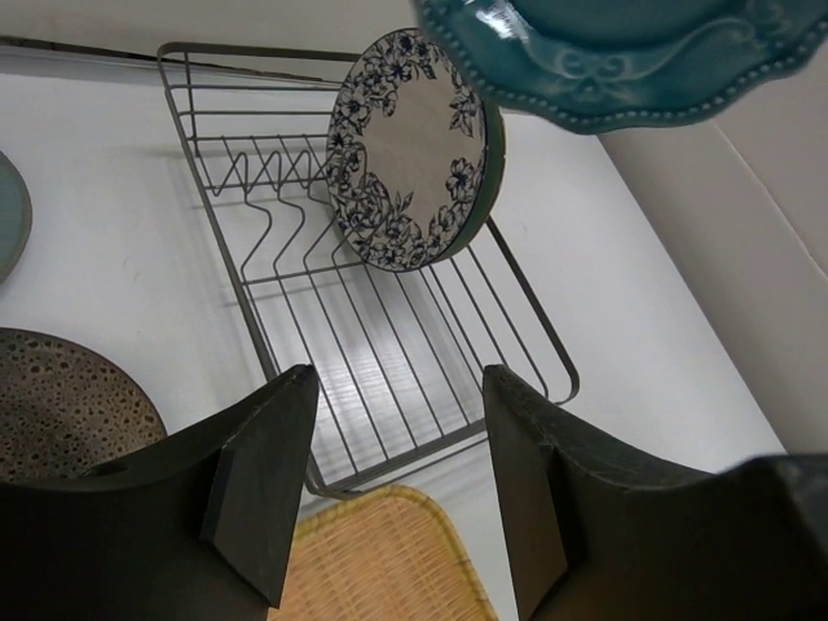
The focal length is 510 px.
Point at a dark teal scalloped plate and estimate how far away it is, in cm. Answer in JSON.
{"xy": [593, 65], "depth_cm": 21.8}
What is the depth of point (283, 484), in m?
0.115
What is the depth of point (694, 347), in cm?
71.7
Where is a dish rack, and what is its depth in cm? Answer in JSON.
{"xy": [401, 346], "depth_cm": 51.1}
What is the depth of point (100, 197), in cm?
45.2
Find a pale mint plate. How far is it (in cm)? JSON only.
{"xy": [16, 206], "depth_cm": 40.8}
